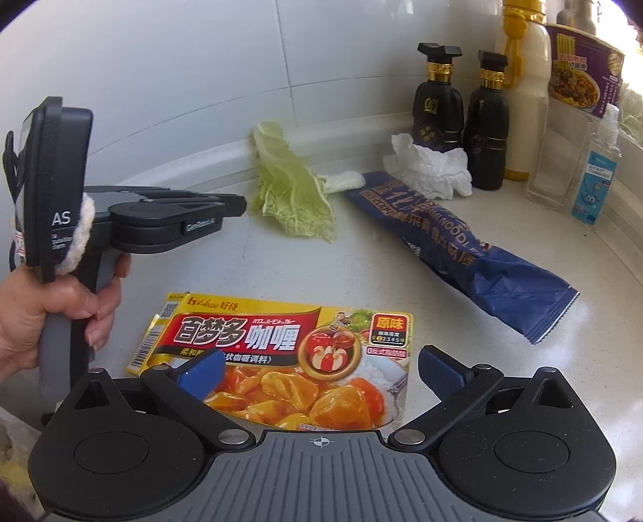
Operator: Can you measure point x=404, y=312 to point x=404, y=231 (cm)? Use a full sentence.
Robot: The direct distance between point x=404, y=312 and point x=404, y=231 works out to 6.9 cm.
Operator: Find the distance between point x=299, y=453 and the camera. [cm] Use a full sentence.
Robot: From the viewpoint of this photo, point x=299, y=453 is 5.2 cm away.
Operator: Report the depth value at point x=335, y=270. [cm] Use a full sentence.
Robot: Point x=335, y=270 is at a depth of 22.4 cm.
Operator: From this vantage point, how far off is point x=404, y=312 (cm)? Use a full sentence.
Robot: Point x=404, y=312 lies at roughly 17.9 cm from the camera.
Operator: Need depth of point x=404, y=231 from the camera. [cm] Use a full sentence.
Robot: In this image, the depth of point x=404, y=231 is roughly 21.9 cm.
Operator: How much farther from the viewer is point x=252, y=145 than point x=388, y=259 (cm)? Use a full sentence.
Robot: The depth gap between point x=388, y=259 and the farther point x=252, y=145 is 6.6 cm.
